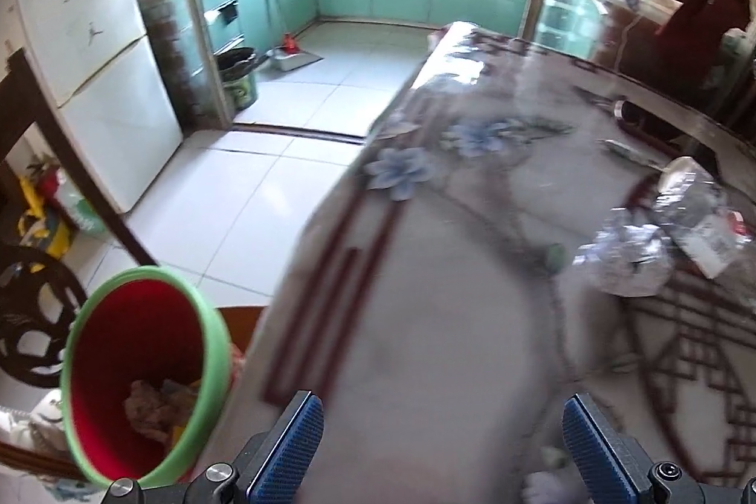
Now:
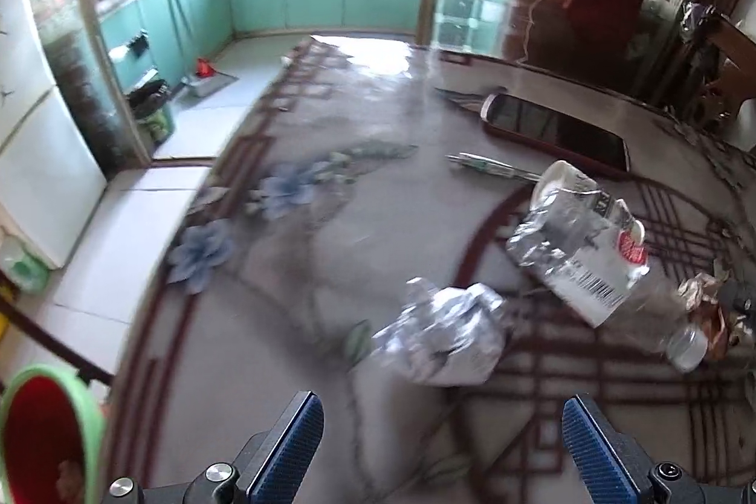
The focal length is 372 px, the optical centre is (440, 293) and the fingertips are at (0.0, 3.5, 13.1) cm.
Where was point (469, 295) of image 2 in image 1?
[646, 229]
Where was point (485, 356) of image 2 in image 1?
[663, 269]
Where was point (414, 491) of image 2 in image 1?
[602, 376]
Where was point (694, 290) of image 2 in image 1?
out of view
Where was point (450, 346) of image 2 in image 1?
[640, 259]
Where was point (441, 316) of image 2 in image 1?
[633, 238]
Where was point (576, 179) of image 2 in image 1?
[697, 171]
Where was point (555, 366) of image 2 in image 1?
[686, 301]
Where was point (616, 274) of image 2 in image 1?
[730, 239]
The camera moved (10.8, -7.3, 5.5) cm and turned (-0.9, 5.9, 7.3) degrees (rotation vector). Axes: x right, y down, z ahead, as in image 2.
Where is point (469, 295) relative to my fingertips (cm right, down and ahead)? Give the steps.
Match in image 1: (646, 229)
Lens distortion: too large to triangulate
Depth ≈ 20.9 cm
Right of the camera = (x - centre x) * depth / focal length = (469 - 440) * 20.9 / 372 = 1.6 cm
Down from the camera = (y - centre y) * depth / focal length = (295 - 293) * 20.9 / 372 = 0.1 cm
Offset = (right, down, depth) - fingertips = (1.6, 0.1, 20.9) - (0.0, 3.5, 13.1) = (1.6, -3.4, 7.8) cm
Between the fingers? no
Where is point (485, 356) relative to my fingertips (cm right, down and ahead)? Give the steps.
Match in image 1: (663, 269)
Lens distortion: too large to triangulate
Depth ≈ 19.5 cm
Right of the camera = (x - centre x) * depth / focal length = (485 - 440) * 19.5 / 372 = 2.4 cm
Down from the camera = (y - centre y) * depth / focal length = (356 - 293) * 19.5 / 372 = 3.3 cm
Offset = (right, down, depth) - fingertips = (2.4, 3.3, 19.5) - (0.0, 3.5, 13.1) = (2.4, -0.2, 6.4) cm
Between the fingers? no
